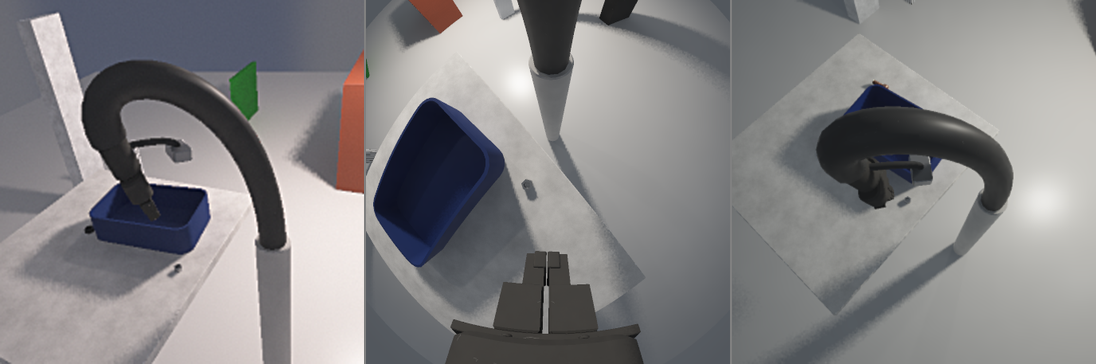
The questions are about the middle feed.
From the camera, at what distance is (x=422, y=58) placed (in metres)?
1.14

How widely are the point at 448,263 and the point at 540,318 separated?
1.322 ft

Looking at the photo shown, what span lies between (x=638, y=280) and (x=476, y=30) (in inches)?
80.14

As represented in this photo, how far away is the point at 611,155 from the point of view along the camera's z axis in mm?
1197

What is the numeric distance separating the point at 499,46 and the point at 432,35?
939mm

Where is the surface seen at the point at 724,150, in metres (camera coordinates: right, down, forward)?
(1.831, -0.331, 1.141)

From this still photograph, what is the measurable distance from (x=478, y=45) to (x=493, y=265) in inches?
65.53

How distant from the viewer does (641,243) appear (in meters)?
1.26

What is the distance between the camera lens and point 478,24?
1098 millimetres

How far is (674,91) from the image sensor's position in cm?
111.4

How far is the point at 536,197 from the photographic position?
0.33 m

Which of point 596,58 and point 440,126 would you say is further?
point 596,58

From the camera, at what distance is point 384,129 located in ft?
4.03

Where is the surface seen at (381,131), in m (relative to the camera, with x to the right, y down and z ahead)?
(-1.806, -0.543, 1.230)

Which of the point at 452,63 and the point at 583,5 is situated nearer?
the point at 452,63

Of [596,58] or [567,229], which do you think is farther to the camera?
[596,58]

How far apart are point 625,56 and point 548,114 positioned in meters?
1.20

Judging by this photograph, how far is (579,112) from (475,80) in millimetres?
980

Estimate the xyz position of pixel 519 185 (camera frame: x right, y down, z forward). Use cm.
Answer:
(-5.5, 0.8, 33.2)

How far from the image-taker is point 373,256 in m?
1.41

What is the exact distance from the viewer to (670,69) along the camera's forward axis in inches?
42.91
